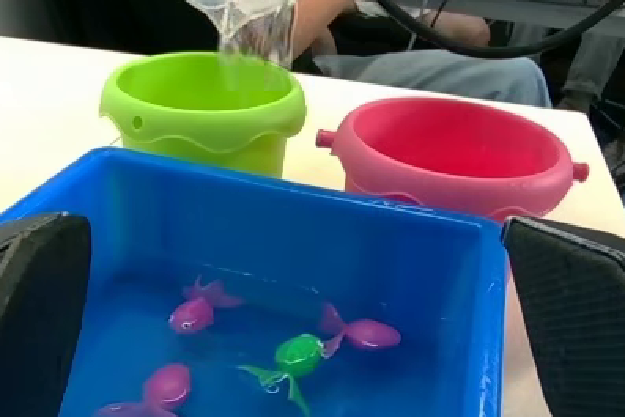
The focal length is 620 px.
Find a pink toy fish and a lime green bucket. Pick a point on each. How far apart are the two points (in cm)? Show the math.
Pink toy fish: at (196, 313), depth ~ 29.1 cm
Lime green bucket: at (252, 114), depth ~ 31.5 cm
Difference across the image ~ 10.3 cm
Depth difference = 31.5 - 29.1 = 2.4 cm
Distance = sqrt(difference across the image**2 + depth difference**2) = sqrt(10.3**2 + 2.4**2) = 10.6 cm
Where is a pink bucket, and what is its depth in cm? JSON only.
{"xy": [455, 156], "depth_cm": 36.6}
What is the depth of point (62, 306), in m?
0.08
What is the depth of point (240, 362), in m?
0.27
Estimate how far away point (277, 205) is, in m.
0.27
